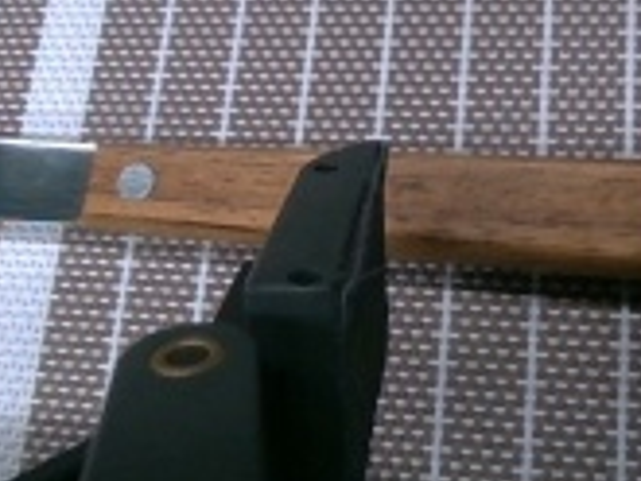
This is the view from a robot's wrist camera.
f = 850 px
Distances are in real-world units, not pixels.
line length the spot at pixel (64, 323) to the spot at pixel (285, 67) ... 53 mm
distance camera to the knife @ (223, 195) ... 110 mm
